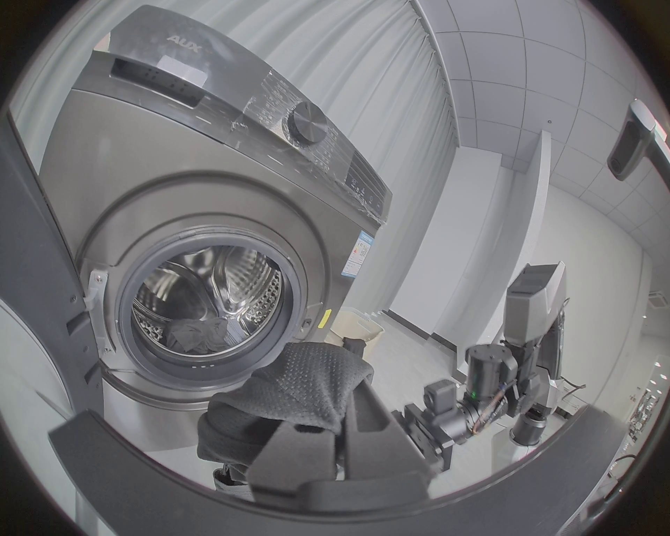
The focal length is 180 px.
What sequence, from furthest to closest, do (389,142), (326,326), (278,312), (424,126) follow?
1. (424,126)
2. (389,142)
3. (326,326)
4. (278,312)

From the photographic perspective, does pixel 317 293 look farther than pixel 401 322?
No

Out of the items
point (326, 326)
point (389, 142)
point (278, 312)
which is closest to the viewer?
point (278, 312)

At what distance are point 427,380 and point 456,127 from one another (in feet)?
9.747

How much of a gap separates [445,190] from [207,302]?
2853 mm

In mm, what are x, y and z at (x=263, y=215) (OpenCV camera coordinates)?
(-102, -74, 243)

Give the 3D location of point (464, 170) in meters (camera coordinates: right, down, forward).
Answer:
(1.833, -1.370, 2.039)

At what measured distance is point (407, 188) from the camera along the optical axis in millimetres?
1513

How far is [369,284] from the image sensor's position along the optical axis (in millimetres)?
1799

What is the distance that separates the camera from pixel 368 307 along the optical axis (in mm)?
2042

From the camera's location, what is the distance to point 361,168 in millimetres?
319

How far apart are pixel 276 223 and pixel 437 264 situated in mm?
2434

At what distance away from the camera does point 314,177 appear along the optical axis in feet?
0.843

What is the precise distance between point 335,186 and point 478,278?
251.3 cm

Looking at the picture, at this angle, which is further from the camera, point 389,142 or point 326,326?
point 389,142

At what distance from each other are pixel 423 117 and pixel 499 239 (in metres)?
1.747

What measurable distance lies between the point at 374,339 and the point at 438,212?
7.075 ft

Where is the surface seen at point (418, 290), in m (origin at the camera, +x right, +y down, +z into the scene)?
(1.130, 0.308, 2.320)

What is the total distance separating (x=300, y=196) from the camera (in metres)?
0.259

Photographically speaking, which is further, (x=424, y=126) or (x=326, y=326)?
(x=424, y=126)

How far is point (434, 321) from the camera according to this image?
7.106ft

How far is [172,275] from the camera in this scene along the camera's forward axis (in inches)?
15.99

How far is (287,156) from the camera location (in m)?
0.214
